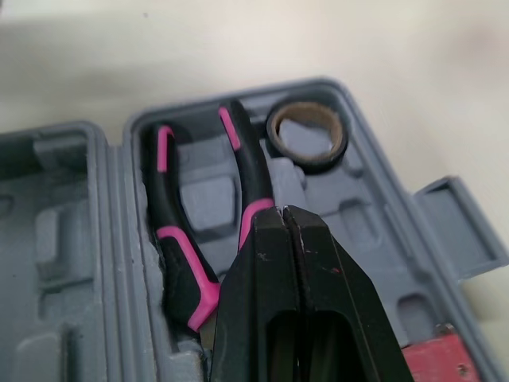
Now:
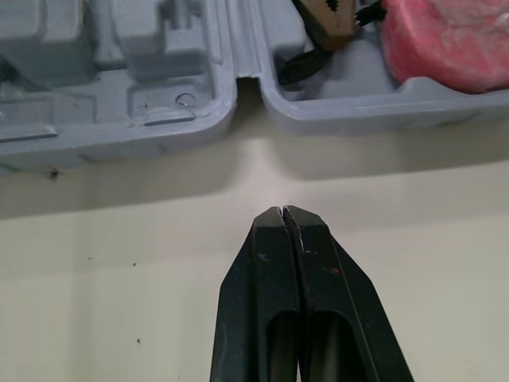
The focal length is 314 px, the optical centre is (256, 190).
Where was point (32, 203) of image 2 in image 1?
out of view
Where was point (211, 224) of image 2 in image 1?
out of view
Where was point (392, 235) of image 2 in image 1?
out of view
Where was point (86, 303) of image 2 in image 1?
out of view
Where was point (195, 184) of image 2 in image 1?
out of view
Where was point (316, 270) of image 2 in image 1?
on the gripper
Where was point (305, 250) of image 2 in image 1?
on the gripper
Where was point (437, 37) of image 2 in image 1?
out of view
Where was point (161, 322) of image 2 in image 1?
out of view
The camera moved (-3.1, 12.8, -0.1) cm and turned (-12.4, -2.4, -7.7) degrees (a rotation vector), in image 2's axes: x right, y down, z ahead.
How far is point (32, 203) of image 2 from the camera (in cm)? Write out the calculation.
In image 1: out of view, so can't triangulate
Estimated depth ≈ 10.2 cm
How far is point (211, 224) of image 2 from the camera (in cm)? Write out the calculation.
In image 1: out of view, so can't triangulate
Estimated depth ≈ 10.4 cm
